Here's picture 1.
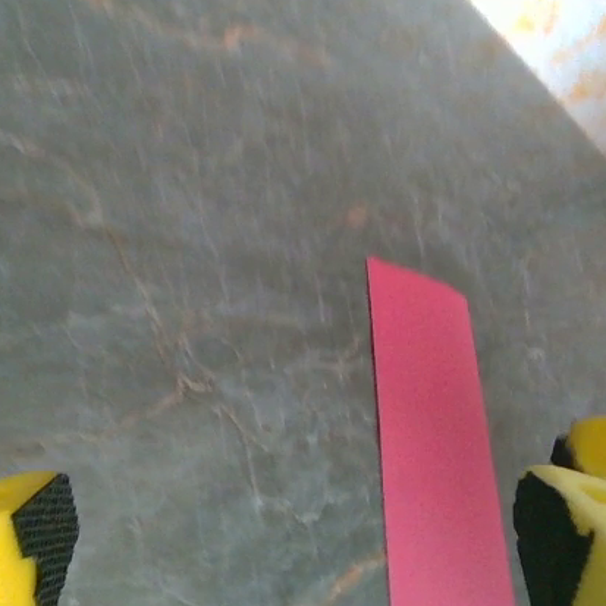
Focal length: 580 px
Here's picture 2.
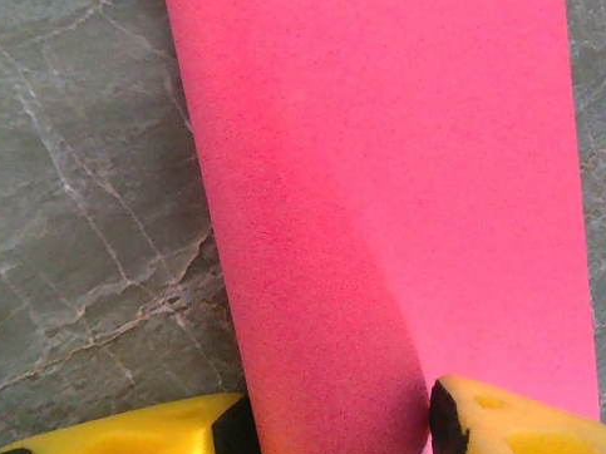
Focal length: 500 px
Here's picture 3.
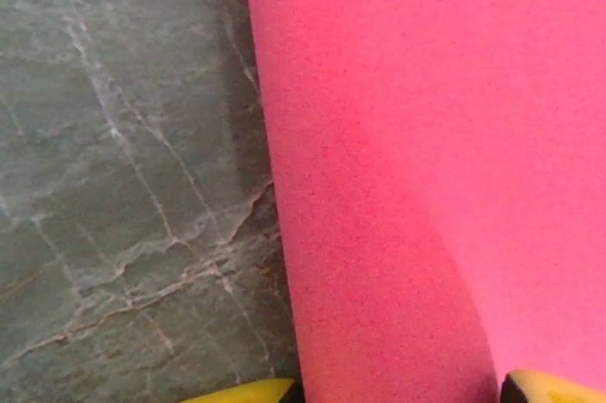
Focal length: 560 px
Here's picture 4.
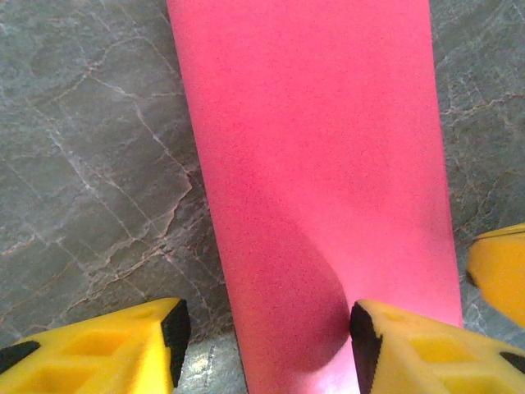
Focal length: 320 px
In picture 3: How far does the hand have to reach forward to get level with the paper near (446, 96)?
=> Approx. 2.0 cm.
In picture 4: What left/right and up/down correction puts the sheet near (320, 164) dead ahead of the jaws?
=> 1.7 cm right; 3.9 cm up.
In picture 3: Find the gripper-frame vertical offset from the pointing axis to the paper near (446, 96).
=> 4.7 cm up.
